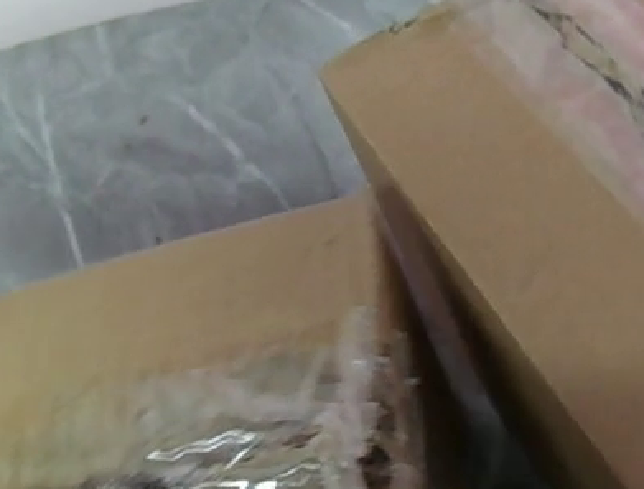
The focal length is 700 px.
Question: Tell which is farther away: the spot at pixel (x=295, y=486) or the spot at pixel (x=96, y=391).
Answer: The spot at pixel (x=96, y=391) is the farther one.

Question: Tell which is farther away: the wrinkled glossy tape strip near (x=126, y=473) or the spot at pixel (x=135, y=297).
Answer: The spot at pixel (x=135, y=297) is the farther one.

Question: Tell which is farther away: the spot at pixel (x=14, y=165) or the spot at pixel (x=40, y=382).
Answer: The spot at pixel (x=14, y=165) is the farther one.

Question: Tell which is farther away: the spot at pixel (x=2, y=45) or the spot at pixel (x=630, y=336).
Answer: The spot at pixel (x=2, y=45) is the farther one.

